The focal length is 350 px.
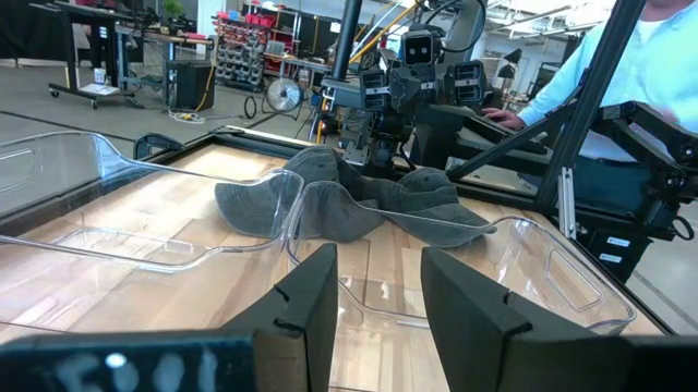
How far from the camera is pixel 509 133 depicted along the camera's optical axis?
1.131 m

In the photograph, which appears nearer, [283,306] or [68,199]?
[283,306]

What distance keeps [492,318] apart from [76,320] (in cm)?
32.5

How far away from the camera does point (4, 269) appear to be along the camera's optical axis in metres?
0.304

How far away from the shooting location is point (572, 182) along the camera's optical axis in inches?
28.50

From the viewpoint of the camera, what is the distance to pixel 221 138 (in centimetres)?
79.3

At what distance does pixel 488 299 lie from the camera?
71 millimetres

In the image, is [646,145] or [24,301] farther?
[646,145]

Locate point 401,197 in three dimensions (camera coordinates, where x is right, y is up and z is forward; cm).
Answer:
(7.7, 0.3, 54.7)

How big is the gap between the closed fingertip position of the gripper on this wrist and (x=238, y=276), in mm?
291

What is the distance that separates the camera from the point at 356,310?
35.6cm

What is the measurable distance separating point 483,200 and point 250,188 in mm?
553

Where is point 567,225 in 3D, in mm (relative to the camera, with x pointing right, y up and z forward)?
(429, -52, 697)

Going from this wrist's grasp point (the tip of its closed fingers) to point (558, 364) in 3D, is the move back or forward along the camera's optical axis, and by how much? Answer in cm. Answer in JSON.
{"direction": "back", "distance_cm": 6.2}

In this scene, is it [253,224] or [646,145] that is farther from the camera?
[646,145]

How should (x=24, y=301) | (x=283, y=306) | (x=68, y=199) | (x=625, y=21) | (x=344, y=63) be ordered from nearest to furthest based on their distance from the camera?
(x=283, y=306), (x=24, y=301), (x=68, y=199), (x=625, y=21), (x=344, y=63)

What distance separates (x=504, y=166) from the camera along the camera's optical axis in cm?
109.6

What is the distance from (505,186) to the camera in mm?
887

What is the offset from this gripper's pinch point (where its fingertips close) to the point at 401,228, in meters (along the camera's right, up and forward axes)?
(0.064, -0.023, 0.419)

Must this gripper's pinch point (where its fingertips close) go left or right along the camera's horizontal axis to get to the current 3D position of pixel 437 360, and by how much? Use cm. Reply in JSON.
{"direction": "right", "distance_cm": 6.7}

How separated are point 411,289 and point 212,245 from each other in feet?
0.773

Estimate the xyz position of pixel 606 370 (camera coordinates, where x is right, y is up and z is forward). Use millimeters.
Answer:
(29, -20, 40)

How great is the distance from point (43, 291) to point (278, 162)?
1.684 feet

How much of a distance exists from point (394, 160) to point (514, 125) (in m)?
0.593

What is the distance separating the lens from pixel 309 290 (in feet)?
0.244

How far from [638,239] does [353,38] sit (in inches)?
36.76

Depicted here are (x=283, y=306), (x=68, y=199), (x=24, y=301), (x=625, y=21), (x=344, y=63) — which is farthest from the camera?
(x=344, y=63)
